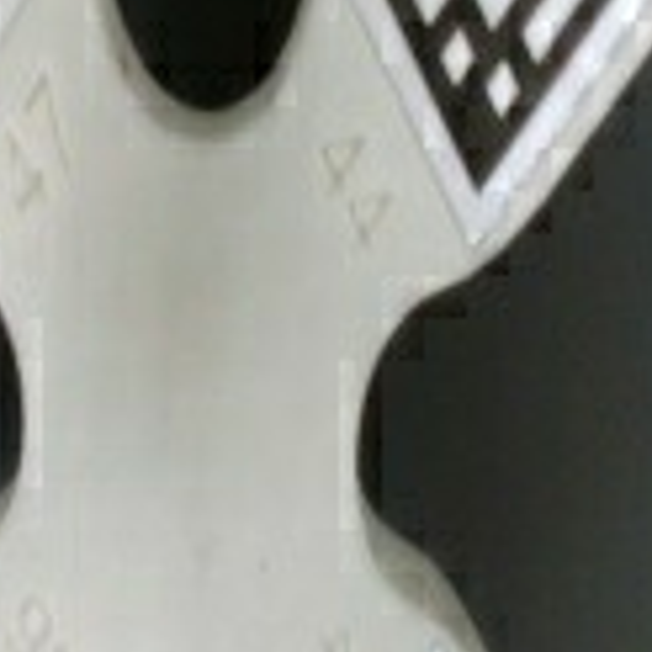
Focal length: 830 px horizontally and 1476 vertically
Give the depth of the surface at (495, 617) relative to the camera. (Unit: cm) Round it. Approx. 15cm
Depth reading at the surface at (198, 591), in cm? Round it. Approx. 10cm
the surface at (272, 278) further than 24cm from cam
(yes/no) No
Estimate the distance between the camera and the surface at (188, 18). (Unit: cm) Round it. Approx. 13cm
Please report the distance between the lens and the surface at (363, 315). (Unit: cm) Round it. Approx. 10cm
How long would a straight line from the surface at (352, 363) to the surface at (495, 617) be, in cm? Round it. Approx. 6cm
Work out which of the surface at (2, 331) and the surface at (352, 363) is closer to the camera. The surface at (352, 363)
